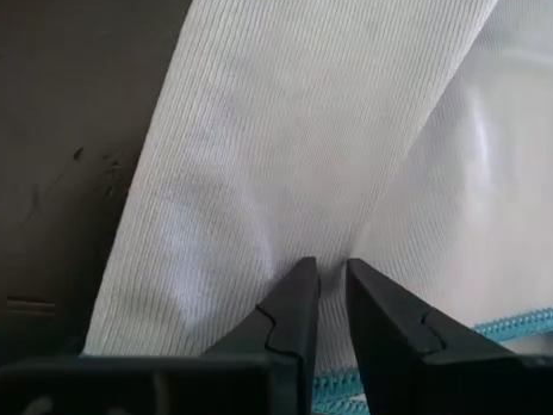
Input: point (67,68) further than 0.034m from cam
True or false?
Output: True.
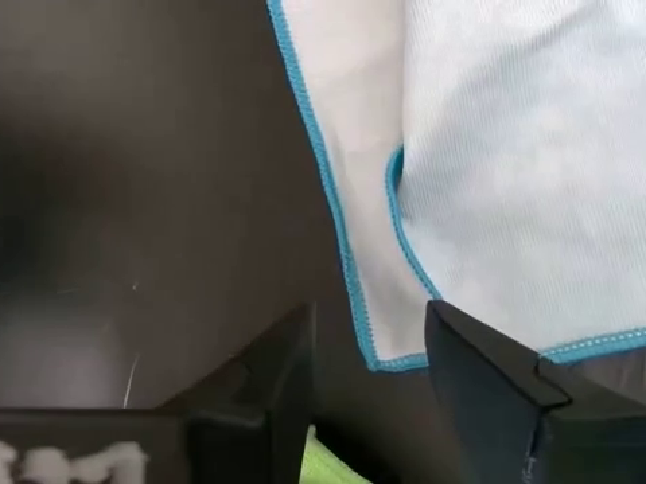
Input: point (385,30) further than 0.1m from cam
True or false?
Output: True.
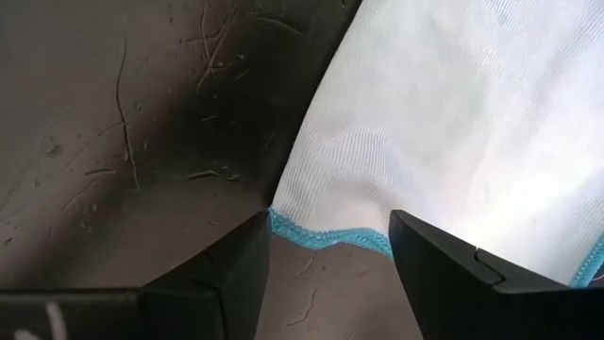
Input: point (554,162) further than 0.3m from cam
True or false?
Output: False.
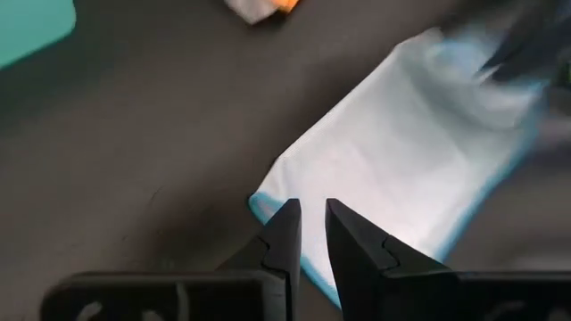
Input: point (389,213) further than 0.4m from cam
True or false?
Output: False.
